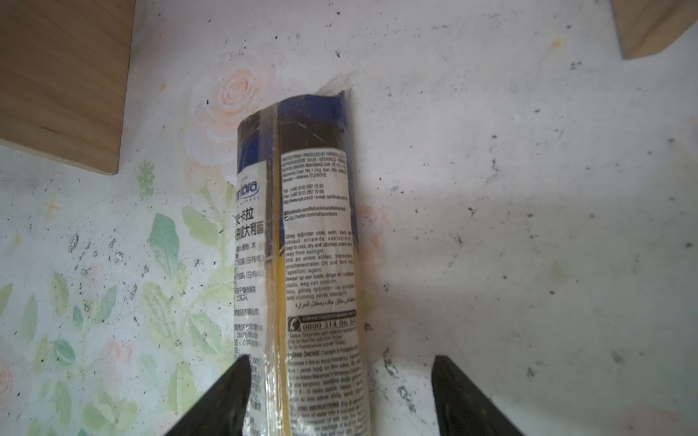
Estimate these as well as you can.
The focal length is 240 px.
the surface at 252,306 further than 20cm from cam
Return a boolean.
false
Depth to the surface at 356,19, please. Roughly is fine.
17cm
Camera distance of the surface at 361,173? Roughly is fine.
16cm
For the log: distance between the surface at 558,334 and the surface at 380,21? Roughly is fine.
20cm
